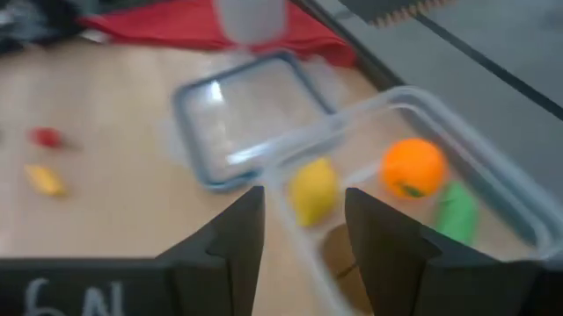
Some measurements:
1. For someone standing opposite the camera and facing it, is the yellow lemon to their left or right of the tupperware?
Right.
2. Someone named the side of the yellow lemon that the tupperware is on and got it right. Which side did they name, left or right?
Right.
